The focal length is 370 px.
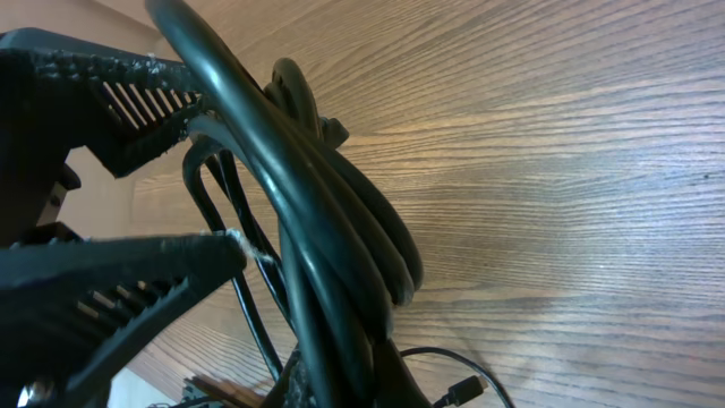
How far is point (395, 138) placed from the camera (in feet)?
1.368

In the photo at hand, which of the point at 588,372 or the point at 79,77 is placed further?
the point at 588,372

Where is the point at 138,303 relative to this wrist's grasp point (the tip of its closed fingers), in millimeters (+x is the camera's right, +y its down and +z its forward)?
(-62, -6, 8)

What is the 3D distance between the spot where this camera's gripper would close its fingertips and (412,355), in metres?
0.299

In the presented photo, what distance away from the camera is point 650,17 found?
27.8 centimetres

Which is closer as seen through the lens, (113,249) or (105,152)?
(113,249)

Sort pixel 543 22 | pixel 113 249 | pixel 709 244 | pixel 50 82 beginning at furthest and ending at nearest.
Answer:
pixel 543 22, pixel 709 244, pixel 50 82, pixel 113 249

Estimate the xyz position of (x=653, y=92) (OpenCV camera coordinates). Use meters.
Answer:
(0.218, -0.082, 0.270)

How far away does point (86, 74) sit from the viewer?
14.1 centimetres

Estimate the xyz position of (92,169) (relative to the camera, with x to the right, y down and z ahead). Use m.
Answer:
(-0.639, -0.079, 0.871)

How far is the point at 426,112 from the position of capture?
39.5cm

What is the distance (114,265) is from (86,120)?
10.3 centimetres

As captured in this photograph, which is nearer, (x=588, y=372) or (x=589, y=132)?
(x=588, y=372)

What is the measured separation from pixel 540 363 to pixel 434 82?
28.5 cm

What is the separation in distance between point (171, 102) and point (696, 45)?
34.3 centimetres

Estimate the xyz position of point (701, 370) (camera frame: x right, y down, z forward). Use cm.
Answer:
(22.0, 10.7, 23.4)

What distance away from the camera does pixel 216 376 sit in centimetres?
57.3

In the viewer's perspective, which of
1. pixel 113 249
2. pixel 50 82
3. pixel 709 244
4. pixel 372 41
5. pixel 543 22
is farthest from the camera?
pixel 372 41

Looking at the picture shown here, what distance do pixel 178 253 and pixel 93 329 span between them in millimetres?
39

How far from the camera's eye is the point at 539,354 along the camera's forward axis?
29.3cm

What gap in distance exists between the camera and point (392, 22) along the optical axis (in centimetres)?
44.5

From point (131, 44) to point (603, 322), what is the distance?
1145 mm

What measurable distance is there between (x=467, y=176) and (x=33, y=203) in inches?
12.43

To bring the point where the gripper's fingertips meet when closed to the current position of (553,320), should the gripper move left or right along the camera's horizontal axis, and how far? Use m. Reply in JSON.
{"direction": "right", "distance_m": 0.155}

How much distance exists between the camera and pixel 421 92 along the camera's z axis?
1.322 feet

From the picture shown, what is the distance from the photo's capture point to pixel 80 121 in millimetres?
154

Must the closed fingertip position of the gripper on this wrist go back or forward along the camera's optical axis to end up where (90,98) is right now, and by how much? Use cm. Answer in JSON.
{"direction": "forward", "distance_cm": 5.4}
